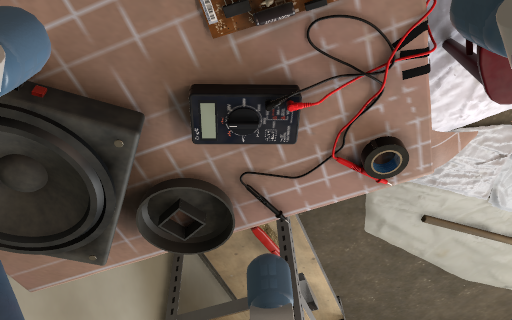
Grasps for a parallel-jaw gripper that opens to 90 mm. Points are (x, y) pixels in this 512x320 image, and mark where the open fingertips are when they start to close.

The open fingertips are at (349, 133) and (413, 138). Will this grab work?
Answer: No

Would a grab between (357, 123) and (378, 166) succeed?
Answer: No

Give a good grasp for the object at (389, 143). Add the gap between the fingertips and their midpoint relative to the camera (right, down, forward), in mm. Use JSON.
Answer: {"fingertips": [[355, 154], [410, 158]], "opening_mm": 76, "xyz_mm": [166, -4, 564]}

